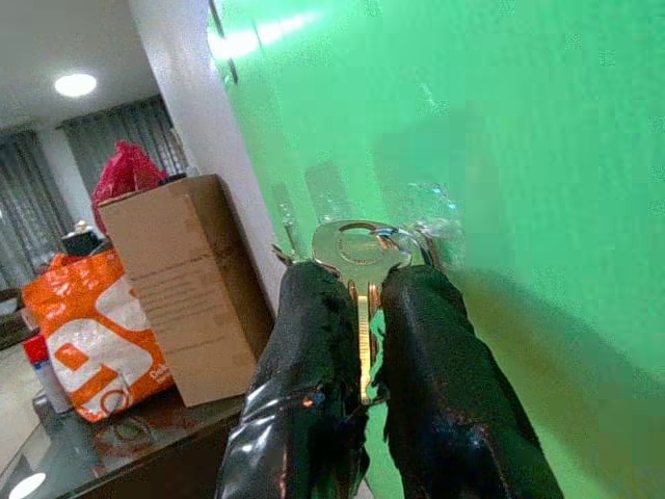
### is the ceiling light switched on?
yes, the ceiling light is on.

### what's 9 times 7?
it's 63

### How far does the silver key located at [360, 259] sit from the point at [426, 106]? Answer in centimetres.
4.0

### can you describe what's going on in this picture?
a gripper with two black fingers is holding a shiny metal key in front of a bright green surface. off to the left there's a brown cardboard box, an orange and white bag and a reddish-pink plastic bag on a dark glossy surface. grey curtains and a lit ceiling light are in the background.

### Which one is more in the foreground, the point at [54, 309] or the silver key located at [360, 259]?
silver key located at [360, 259]

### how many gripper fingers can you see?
there are two gripper fingers.

